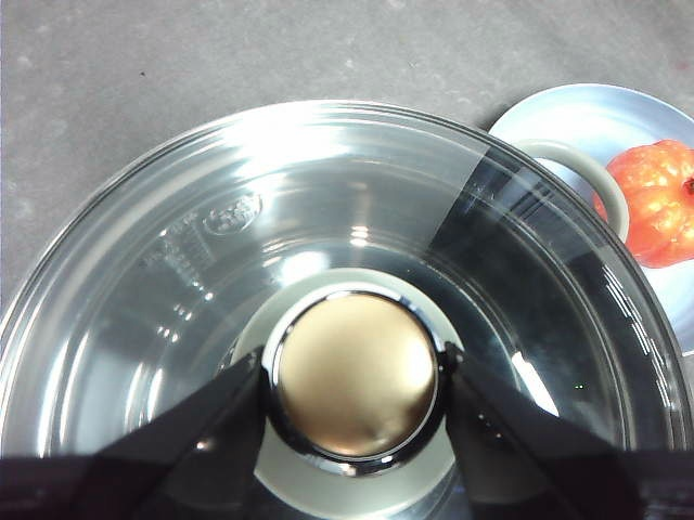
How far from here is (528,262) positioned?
21.3cm

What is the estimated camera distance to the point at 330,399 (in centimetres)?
11.2

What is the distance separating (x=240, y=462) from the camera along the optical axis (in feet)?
0.361

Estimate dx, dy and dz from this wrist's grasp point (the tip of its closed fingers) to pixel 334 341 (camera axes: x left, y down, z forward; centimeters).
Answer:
(0.5, -0.8, -1.8)

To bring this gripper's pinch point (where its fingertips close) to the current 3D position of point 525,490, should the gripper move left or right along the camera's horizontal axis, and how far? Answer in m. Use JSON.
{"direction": "right", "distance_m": 0.030}

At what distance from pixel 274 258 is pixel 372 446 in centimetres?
13.8

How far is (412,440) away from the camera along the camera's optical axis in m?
0.111

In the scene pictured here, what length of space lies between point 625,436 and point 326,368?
137 millimetres

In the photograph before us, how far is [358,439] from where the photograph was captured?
4.32 inches

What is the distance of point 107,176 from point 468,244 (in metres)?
0.256

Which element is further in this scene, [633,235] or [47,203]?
[47,203]

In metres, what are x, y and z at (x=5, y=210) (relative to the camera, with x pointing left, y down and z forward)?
(0.234, -0.033, 0.330)

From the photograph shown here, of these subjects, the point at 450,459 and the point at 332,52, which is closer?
the point at 450,459

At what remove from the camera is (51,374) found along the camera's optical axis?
0.591 feet

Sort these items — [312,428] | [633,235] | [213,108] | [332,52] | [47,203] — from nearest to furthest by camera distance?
[312,428], [633,235], [47,203], [213,108], [332,52]

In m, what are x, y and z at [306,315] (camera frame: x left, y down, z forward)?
(0.012, 0.013, 0.117)

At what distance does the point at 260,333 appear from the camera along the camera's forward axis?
13.9 centimetres

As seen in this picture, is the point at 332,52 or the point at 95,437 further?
the point at 332,52

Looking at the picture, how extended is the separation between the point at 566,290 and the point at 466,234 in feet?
0.158

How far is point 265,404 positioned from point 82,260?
0.353ft

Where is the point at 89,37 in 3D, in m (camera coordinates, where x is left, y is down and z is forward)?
(0.205, -0.173, 0.381)

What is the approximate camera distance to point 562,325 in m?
0.208

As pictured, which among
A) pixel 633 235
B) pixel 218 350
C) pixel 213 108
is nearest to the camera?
pixel 218 350

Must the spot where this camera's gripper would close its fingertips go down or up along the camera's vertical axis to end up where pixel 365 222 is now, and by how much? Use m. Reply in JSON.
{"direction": "up", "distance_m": 0.045}

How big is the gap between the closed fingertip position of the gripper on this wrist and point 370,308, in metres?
0.022

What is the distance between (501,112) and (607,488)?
356 millimetres

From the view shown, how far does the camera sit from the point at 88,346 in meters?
0.191
